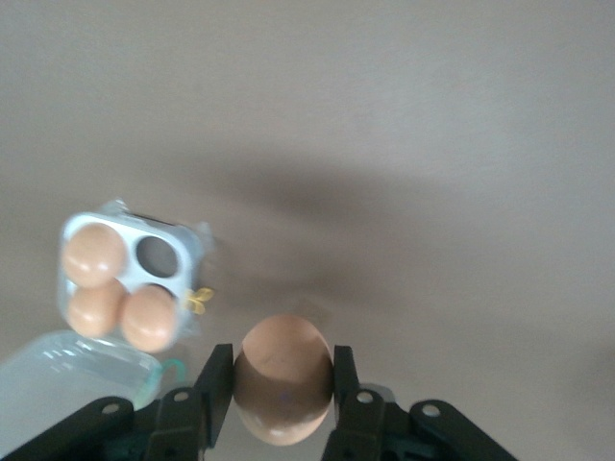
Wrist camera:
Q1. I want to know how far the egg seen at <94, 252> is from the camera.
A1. 0.270 m

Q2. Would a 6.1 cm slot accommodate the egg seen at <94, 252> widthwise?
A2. yes

